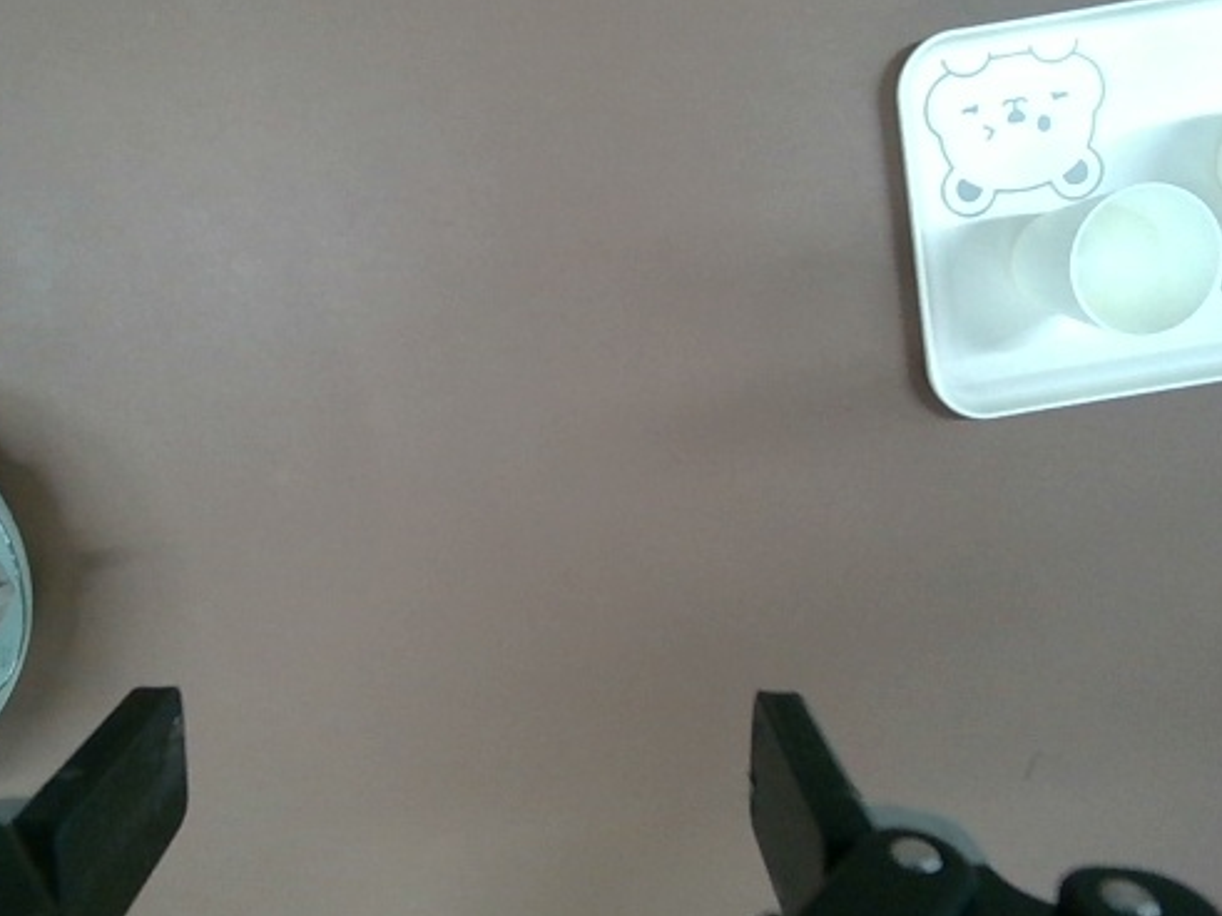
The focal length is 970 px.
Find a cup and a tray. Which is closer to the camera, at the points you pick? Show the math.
Cup: at (1126, 262), depth ≈ 47.7 cm
Tray: at (1031, 118), depth ≈ 54.7 cm
Compare the depths: 47.7 < 54.7
Closer to the camera: cup
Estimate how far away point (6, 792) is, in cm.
60.5
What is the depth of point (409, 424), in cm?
57.4
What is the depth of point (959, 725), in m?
0.59
